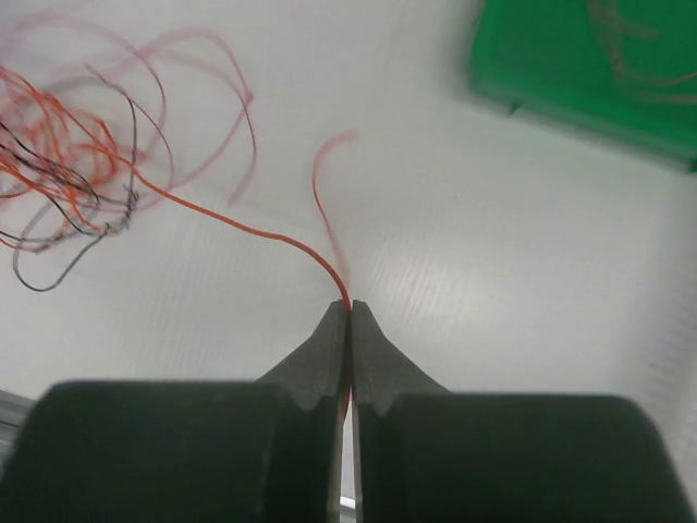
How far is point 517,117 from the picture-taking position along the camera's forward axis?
34.1 cm

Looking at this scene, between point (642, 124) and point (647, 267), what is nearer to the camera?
point (642, 124)

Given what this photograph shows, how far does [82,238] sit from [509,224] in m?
0.342

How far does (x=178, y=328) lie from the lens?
33.8cm

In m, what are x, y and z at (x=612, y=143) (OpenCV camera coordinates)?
(0.213, -0.098, 0.340)

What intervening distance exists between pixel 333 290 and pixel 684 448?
314 millimetres

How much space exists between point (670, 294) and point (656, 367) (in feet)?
0.201

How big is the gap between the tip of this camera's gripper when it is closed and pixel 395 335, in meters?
0.198

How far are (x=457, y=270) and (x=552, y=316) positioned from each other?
8.7 centimetres

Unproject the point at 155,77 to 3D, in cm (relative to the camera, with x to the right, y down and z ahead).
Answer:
(-15.6, -14.9, 33.6)

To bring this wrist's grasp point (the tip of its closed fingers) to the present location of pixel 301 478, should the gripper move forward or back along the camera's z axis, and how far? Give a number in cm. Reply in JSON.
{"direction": "back", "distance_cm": 10.3}

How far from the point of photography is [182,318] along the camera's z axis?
1.108ft

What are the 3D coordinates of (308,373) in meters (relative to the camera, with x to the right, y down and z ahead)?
(-0.008, 0.022, 0.083)

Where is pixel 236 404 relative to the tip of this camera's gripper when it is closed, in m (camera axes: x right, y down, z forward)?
(-0.007, -0.007, -0.118)

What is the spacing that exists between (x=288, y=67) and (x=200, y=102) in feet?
0.248

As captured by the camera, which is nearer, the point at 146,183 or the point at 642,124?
the point at 642,124

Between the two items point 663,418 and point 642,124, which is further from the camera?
point 663,418

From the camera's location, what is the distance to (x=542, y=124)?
341mm

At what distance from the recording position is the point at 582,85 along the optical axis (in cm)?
33.3

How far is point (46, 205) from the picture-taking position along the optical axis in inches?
13.09

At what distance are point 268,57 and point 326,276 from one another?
18.1 cm

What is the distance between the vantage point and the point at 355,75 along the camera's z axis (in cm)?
33.8

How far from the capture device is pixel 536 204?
1.119ft

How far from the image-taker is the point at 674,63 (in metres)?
0.334

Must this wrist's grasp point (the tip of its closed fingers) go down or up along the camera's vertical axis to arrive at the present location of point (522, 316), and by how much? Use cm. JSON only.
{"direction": "down", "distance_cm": 2.5}
